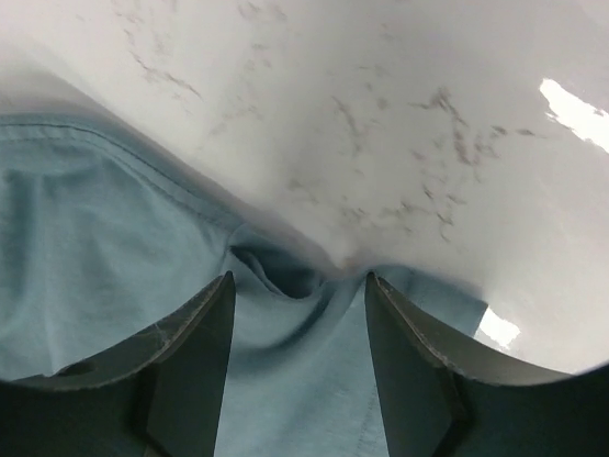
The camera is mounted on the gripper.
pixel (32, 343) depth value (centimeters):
22.4
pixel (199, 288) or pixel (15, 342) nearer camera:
pixel (199, 288)
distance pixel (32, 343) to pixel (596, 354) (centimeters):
25.4
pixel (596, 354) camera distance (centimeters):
13.7
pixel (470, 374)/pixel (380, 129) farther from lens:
pixel (380, 129)
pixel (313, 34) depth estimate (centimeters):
12.9
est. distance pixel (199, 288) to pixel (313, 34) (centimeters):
10.6
